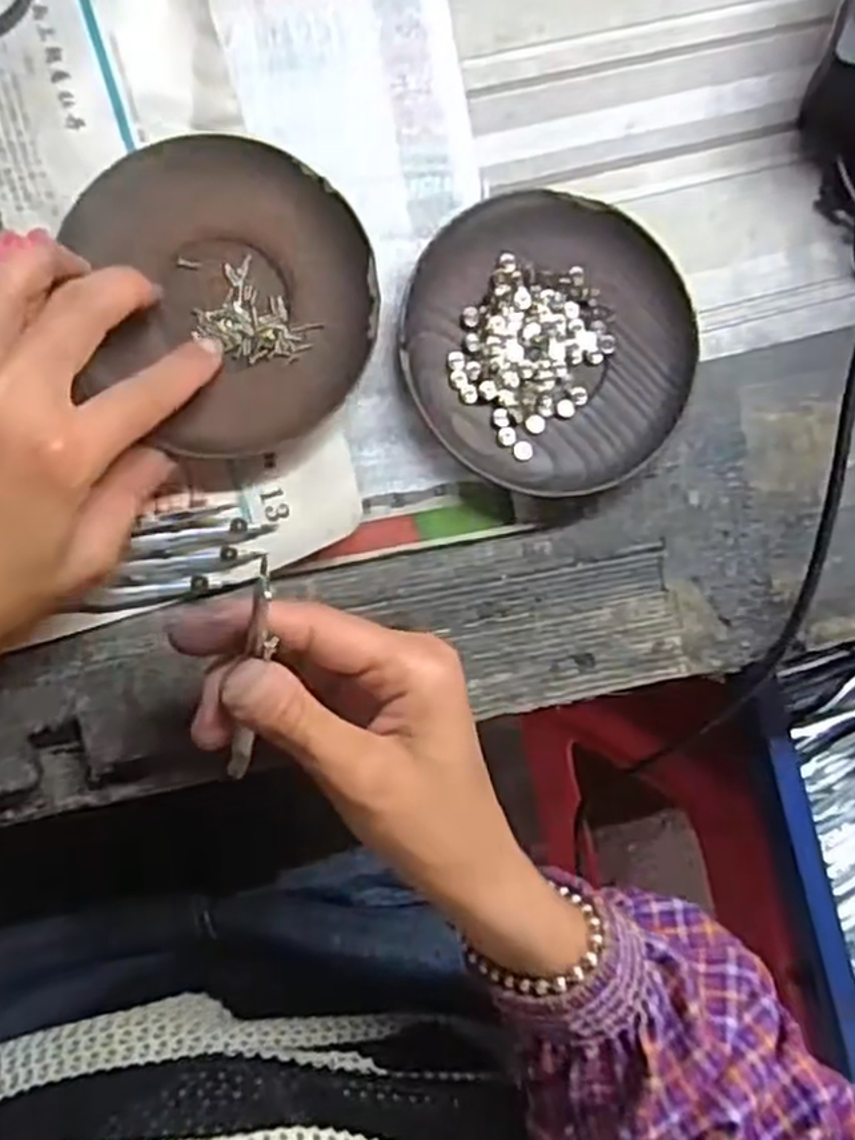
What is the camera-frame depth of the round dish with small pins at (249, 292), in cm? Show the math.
Edge pixels: (217, 134), (217, 459)
Real size across the line of sight ≈ 12.3 cm
Size in pixels = 459 - 134 = 325 px
Focal length ≈ 910 px
Depth = focal length · real size / size in pixels = 910 · 12.3 / 325 = 34.4 cm
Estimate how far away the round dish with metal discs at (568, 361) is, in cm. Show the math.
Edge pixels: (549, 189), (549, 497)
Real size across the line of sight ≈ 12.2 cm
Size in pixels = 497 - 189 = 308 px
Depth = focal length · real size / size in pixels = 910 · 12.2 / 308 = 36.0 cm
